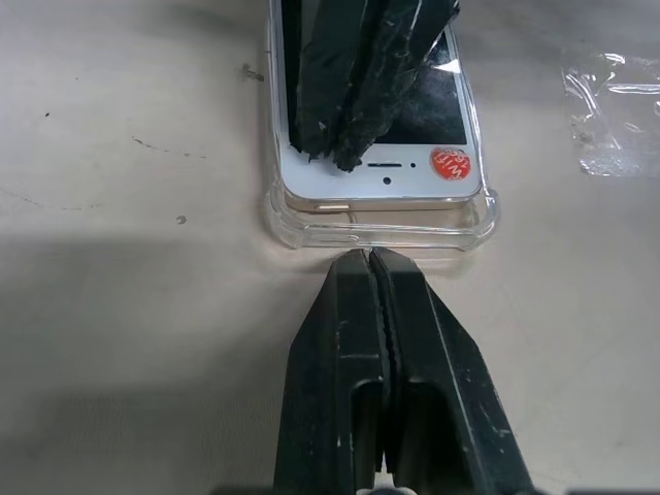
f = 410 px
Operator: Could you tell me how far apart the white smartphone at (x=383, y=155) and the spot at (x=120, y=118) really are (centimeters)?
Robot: 7.0 centimeters
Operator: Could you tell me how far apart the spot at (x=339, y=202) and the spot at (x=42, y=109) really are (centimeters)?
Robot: 8.1 centimeters
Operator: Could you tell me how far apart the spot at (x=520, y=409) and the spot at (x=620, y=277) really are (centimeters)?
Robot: 4.7 centimeters
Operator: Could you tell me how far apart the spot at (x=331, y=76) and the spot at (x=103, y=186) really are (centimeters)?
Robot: 6.1 centimeters
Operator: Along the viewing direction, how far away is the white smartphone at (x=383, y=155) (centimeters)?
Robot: 10.6 centimeters
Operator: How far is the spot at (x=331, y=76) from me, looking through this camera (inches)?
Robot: 3.4 inches
